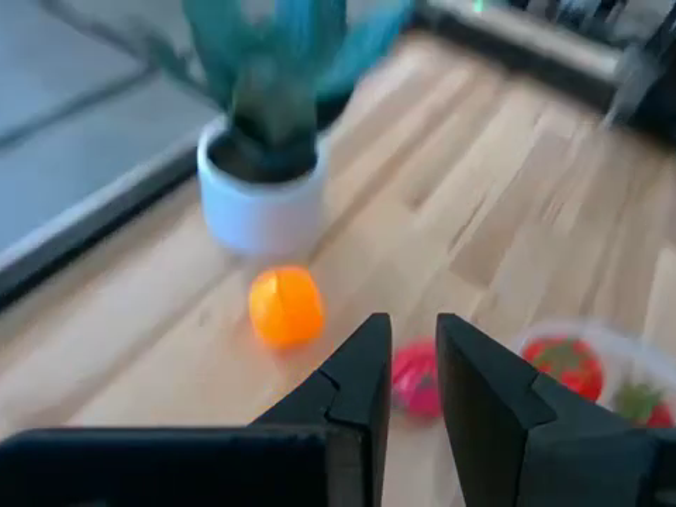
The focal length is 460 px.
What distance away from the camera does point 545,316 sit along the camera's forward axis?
14.77 inches

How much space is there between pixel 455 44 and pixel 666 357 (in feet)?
1.703

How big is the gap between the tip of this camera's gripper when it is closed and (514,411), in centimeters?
4.7

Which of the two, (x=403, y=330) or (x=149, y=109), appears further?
(x=149, y=109)

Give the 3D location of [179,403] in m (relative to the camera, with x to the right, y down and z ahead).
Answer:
(-0.104, 0.099, 0.310)

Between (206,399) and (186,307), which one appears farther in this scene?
(186,307)

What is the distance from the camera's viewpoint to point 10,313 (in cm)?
34.2

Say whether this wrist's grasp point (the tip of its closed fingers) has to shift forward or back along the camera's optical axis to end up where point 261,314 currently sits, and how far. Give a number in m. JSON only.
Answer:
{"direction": "forward", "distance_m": 0.204}

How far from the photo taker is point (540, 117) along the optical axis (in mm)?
569

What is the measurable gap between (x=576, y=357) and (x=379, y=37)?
0.234 metres

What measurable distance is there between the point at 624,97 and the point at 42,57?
2254 millimetres

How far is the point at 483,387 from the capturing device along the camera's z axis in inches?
2.82

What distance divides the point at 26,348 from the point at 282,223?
193mm

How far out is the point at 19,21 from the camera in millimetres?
2170

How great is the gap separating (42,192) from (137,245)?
141.3 centimetres

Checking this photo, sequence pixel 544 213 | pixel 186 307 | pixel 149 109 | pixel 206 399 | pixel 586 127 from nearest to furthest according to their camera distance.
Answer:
1. pixel 206 399
2. pixel 186 307
3. pixel 544 213
4. pixel 586 127
5. pixel 149 109

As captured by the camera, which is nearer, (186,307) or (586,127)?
(186,307)

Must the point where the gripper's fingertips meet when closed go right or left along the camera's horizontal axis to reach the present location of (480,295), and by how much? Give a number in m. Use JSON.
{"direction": "right", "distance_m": 0.103}

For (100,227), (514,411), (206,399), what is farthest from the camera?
(100,227)

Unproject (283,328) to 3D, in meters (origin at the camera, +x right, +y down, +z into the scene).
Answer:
(-0.036, 0.051, 0.312)

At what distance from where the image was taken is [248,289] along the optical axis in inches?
14.57

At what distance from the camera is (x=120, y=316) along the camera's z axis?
13.64 inches

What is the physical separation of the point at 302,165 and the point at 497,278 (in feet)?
0.644

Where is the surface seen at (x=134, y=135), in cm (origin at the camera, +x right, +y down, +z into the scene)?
(-74.9, -43.6, 176.2)

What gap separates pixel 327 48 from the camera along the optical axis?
0.917 feet

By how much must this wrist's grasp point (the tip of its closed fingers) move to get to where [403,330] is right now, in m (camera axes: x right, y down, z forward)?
(0.032, 0.040, 0.249)

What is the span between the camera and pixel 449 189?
1.529ft
